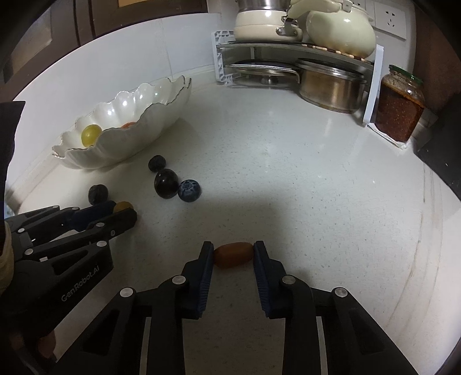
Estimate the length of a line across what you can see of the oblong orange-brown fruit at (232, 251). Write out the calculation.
Actual size ~ 1.7 cm
Endpoints: (231, 242), (235, 267)
Size in the image = sqrt((235 - 231)**2 + (267 - 242)**2) = 25 px
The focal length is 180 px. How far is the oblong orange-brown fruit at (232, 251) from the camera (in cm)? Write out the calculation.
Depth = focal length * actual size / size in the image = 180 * 1.7 / 25 = 12.2 cm
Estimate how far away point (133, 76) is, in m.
0.319
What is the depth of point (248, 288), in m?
0.113
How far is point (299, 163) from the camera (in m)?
0.194
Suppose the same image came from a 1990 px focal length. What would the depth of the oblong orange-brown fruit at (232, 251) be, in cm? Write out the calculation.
Depth = focal length * actual size / size in the image = 1990 * 1.7 / 25 = 135.3 cm
